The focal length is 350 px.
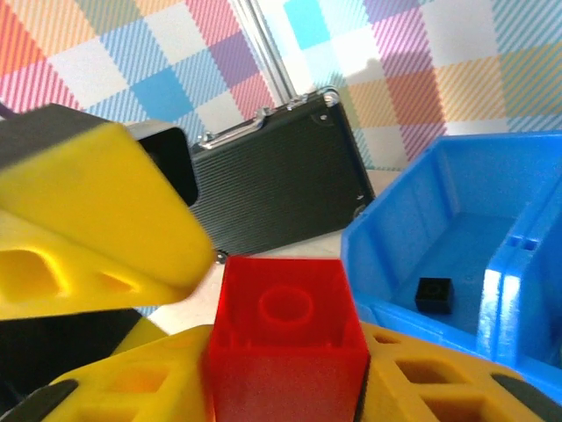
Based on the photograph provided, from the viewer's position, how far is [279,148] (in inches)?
18.83

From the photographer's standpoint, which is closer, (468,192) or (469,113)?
(468,192)

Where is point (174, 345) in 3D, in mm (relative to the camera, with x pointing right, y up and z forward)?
(-23, -30, 77)

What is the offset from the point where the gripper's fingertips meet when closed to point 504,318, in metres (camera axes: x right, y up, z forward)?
(0.156, -0.038, 0.143)

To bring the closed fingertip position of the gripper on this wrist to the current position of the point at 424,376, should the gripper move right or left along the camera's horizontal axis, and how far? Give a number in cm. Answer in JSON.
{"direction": "right", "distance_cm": 2.9}

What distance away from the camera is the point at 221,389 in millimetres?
74

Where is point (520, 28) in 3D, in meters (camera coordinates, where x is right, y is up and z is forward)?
(0.286, 0.215, 0.402)

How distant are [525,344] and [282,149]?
342mm

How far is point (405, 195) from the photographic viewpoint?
0.398m

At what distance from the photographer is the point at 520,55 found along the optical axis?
16.42 inches

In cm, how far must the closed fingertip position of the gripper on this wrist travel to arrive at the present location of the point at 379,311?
26.0

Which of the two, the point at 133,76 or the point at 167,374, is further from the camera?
the point at 133,76

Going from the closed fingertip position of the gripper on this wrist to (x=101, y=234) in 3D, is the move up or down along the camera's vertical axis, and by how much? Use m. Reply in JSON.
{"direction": "up", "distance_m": 0.031}

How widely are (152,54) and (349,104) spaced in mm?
377

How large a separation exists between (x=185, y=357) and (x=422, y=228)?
0.403 metres

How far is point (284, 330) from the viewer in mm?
77

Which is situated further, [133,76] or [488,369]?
[133,76]

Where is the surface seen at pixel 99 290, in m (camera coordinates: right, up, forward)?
(-0.032, -0.014, 0.062)

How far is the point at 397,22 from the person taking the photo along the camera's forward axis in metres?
0.505

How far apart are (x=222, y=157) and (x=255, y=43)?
1.167 ft

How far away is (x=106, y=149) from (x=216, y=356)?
0.153 feet

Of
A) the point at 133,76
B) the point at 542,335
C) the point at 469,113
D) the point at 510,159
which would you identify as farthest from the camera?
the point at 133,76

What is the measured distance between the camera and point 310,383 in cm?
7.4

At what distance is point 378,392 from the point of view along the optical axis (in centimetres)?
6.5

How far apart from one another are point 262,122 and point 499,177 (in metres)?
0.296

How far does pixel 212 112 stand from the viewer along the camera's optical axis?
2.290ft

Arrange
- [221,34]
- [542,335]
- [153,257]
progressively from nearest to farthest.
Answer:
1. [153,257]
2. [542,335]
3. [221,34]
